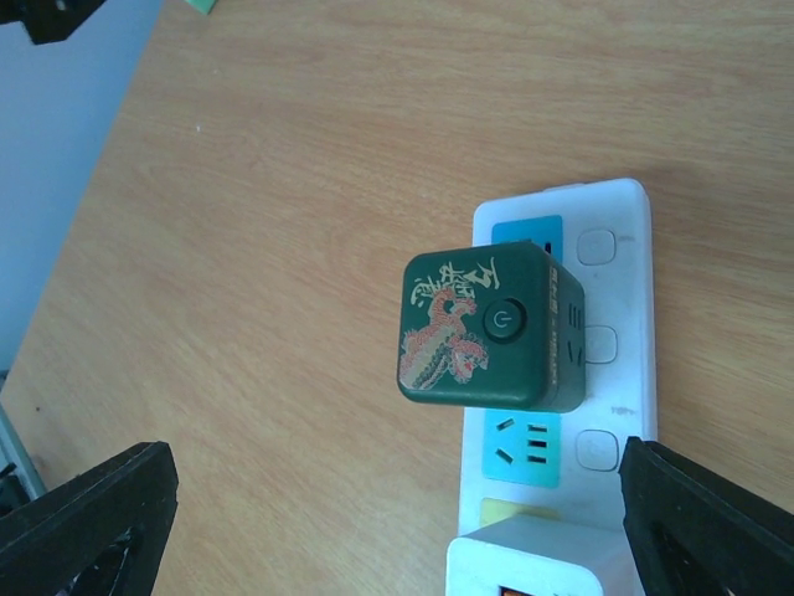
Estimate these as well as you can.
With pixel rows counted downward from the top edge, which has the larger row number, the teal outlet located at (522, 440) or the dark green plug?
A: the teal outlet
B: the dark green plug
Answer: A
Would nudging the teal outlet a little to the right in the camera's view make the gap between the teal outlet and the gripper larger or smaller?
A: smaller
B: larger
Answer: B
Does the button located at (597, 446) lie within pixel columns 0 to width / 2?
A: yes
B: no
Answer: B
